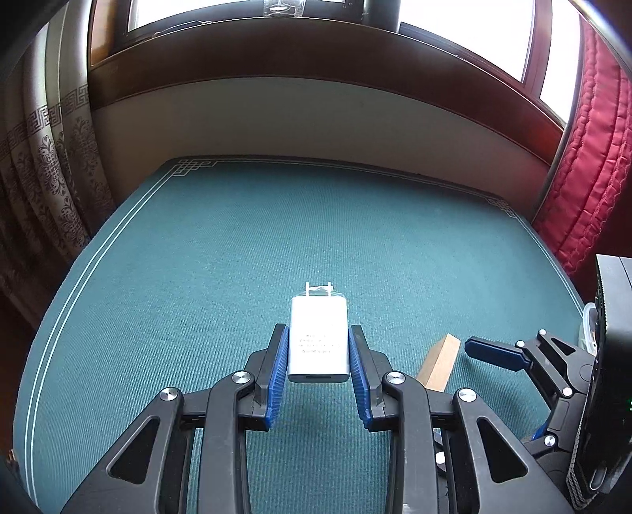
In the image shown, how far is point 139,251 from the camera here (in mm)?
213

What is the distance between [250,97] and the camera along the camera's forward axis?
326 millimetres

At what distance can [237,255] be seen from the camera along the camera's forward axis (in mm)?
225

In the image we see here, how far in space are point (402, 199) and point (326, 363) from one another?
30.7 cm

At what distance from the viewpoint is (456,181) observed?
0.437m

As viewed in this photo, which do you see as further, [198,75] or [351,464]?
[198,75]

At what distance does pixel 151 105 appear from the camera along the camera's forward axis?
0.304 m

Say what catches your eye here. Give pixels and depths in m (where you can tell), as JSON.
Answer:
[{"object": "clear plastic container", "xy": [588, 324]}, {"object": "table", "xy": [205, 253], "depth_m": 0.223}, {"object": "block", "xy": [441, 362], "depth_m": 0.137}]

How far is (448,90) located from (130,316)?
54.5cm

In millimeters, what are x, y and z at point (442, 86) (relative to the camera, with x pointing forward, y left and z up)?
(292, -220, 315)

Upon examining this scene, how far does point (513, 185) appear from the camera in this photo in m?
0.419

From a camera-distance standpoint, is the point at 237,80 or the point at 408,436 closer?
the point at 408,436

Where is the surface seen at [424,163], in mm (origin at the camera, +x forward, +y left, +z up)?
(414, -212, 206)

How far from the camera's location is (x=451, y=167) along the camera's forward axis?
0.414m

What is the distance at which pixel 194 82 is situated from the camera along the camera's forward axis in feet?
0.952

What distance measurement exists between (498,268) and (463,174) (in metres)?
0.267

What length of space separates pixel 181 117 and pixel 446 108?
0.485 m

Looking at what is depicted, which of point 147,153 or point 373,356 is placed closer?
point 373,356
